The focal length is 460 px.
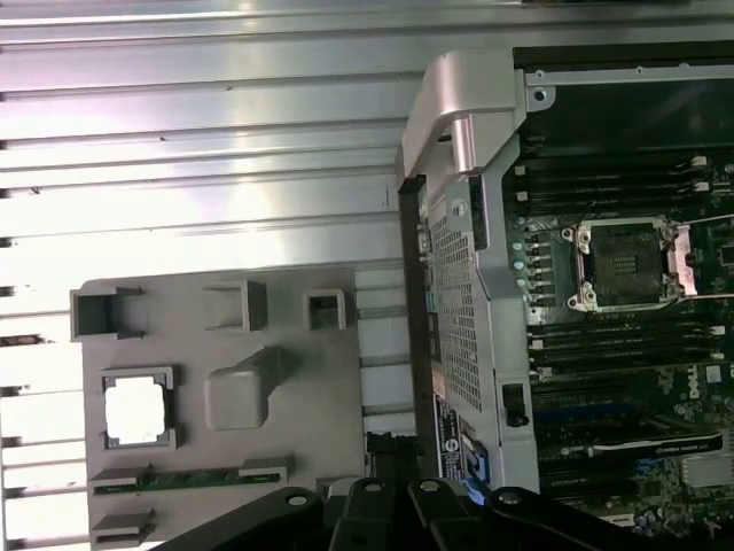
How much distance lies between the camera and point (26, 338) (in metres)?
0.362

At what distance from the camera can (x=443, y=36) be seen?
1.272 feet

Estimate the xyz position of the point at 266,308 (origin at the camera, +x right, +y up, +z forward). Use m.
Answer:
(-0.081, -0.022, 0.365)

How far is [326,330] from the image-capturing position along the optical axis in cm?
36.7

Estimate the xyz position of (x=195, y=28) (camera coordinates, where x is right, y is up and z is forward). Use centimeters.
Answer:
(-14.4, 21.2, 37.7)

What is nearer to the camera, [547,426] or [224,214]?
[547,426]

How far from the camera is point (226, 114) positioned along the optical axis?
1.234 feet

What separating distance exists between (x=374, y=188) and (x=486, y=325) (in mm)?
200

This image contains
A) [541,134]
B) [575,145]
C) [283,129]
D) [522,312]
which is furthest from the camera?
[283,129]

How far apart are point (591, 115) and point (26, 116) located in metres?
0.427

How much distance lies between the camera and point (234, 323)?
36.2 cm

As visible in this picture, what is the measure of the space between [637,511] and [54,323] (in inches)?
19.35

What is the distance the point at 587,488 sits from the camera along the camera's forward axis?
0.356 metres

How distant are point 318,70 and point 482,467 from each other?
0.327 meters

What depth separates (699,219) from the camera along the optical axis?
358 millimetres

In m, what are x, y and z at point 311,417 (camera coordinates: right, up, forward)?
(-0.045, -0.109, 0.364)

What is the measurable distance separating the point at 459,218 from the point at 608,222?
0.208 meters

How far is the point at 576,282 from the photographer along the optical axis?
1.199 feet

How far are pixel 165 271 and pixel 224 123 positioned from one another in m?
0.131

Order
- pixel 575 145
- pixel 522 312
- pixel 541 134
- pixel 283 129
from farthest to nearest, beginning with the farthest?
pixel 283 129 → pixel 575 145 → pixel 541 134 → pixel 522 312

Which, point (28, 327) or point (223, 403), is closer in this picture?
point (223, 403)

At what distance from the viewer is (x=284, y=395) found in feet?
1.193

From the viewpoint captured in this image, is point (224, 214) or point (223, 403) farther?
point (224, 214)
